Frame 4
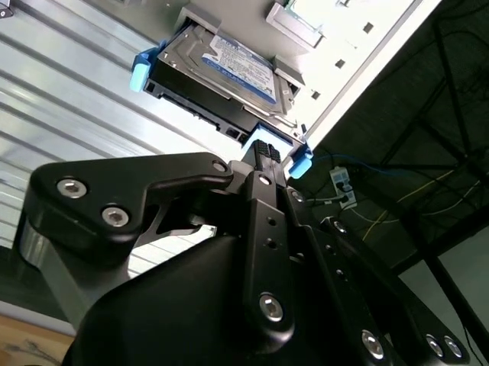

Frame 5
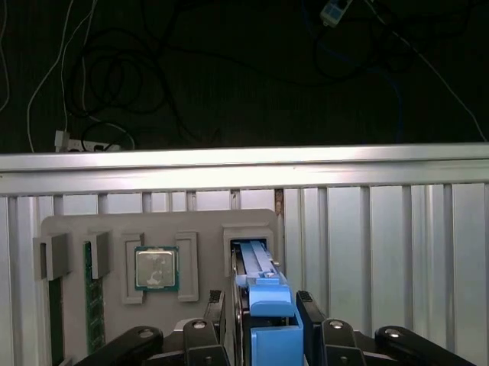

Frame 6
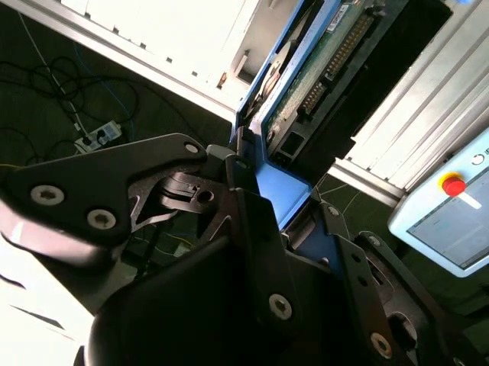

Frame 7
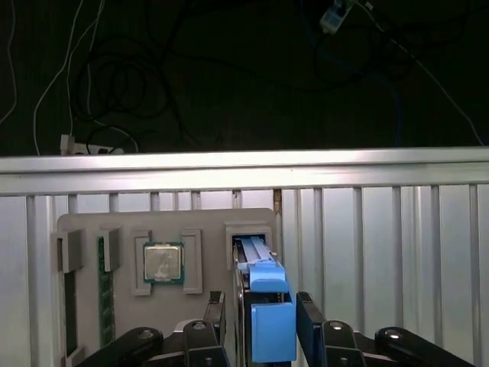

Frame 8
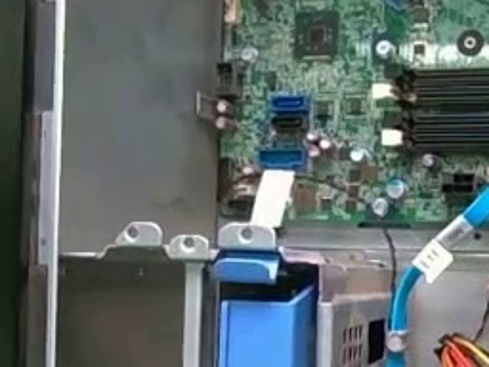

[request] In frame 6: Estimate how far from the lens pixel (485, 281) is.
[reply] about 67.1 inches
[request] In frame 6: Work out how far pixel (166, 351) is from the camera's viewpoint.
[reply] about 2.1 inches
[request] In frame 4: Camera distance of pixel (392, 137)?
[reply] about 48.6 inches
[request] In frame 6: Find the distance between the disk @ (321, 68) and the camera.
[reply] about 4.8 inches
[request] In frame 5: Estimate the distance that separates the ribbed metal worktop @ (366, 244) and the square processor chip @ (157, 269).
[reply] about 7.4 inches
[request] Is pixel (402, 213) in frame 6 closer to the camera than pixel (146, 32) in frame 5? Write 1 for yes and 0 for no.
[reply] 1
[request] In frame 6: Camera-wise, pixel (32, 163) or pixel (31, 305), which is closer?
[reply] pixel (31, 305)
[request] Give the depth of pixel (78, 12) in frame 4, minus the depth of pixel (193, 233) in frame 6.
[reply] -50.3 inches
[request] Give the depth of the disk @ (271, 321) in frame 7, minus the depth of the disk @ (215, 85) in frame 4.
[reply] -1.6 inches
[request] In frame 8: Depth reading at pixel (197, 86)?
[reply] about 14.3 inches
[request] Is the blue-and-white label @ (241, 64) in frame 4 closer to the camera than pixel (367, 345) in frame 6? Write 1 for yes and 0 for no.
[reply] 0
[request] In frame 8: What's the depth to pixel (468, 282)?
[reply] about 13.0 inches
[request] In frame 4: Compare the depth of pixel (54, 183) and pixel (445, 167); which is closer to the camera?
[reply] pixel (54, 183)
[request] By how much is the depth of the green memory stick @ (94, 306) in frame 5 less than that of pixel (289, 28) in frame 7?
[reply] 34.6 inches
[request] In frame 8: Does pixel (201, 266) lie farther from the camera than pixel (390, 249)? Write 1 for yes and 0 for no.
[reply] 0
